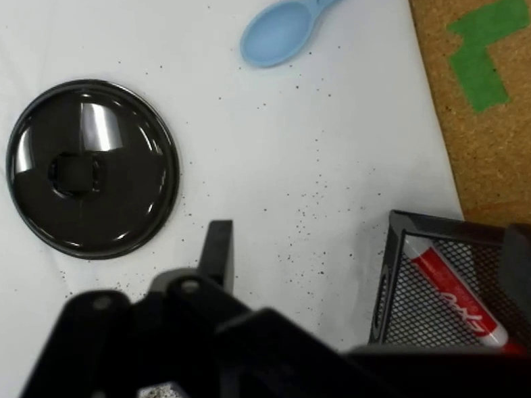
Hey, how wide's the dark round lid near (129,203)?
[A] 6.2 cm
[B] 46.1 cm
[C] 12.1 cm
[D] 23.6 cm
C
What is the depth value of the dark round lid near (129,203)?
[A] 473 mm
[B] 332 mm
B
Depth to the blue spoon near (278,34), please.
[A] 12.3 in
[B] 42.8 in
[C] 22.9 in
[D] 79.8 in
A
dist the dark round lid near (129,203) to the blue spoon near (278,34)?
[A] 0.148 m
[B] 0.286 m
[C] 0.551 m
A
